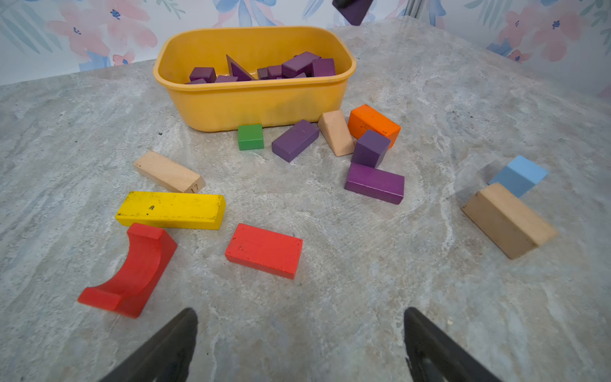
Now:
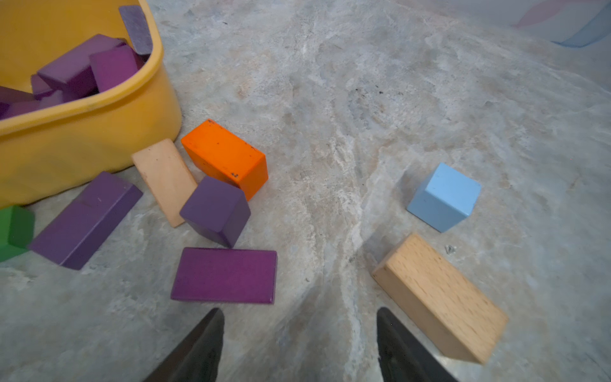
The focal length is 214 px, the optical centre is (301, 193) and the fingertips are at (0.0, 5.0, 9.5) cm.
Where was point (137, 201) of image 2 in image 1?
[315, 140]
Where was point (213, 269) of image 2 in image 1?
[369, 175]
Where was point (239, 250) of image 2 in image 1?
[382, 171]
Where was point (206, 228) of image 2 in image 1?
[371, 151]
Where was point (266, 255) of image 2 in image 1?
[399, 177]
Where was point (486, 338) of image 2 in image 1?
[542, 235]
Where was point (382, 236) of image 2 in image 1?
[469, 192]
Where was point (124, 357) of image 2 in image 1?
[317, 203]
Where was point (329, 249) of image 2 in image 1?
[432, 190]
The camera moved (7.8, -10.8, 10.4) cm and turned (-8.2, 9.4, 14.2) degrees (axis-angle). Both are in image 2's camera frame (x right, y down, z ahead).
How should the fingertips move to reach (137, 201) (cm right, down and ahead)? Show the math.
Match in image 1: (315, 140)
Lens distortion: small
Without the rotation = (315, 140) rotated by (8.2, -9.4, -14.2) degrees = (262, 108)
Shift in x = 262 − 137 = 125 px
Pixels from centre = 262 − 301 = -39 px
Depth = (focal length × move right − pixels from centre × move ahead) / shift = (214 × 7.8 − (-39) × 10.4) / 125 = (1669.2 − (-405.6)) / 125 = 2074.8 / 125 = 16.6 cm
Right of the camera = (x − centre x) × depth / focal length = (137 − 301) × 16.6 / 214 = -12.7 cm
Down from the camera = (y − centre y) × depth / focal length = (201 − 193) × 16.6 / 214 = 0.6 cm
Offset = (right, down, depth) − fingertips = (-12.7, 0.6, 16.6) − (0.0, 5.0, 9.5) = (-12.7, -4.4, 7.1) cm
Between the fingers? no
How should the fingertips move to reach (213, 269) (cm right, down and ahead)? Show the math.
Match in image 1: (369, 175)
Lens distortion: small
Without the rotation = (369, 175) rotated by (8.2, -9.4, -14.2) degrees = (323, 133)
Shift in y = 133 − 269 = -136 px
Pixels from centre = 133 − 193 = -60 px
Depth = (focal length × move down − pixels from centre × move ahead) / shift = (214 × (-10.8) − (-60) × 10.4) / (-136) = (-2311.2 − (-624)) / (-136) = -1687.2 / (-136) = 12.4 cm
Right of the camera ≈ -5.1 cm
Down from the camera ≈ 4.1 cm
Offset = (right, down, depth) − fingertips = (-5.1, 4.1, 12.4) − (0.0, 5.0, 9.5) = (-5.1, -0.9, 2.9) cm
Between the fingers? no
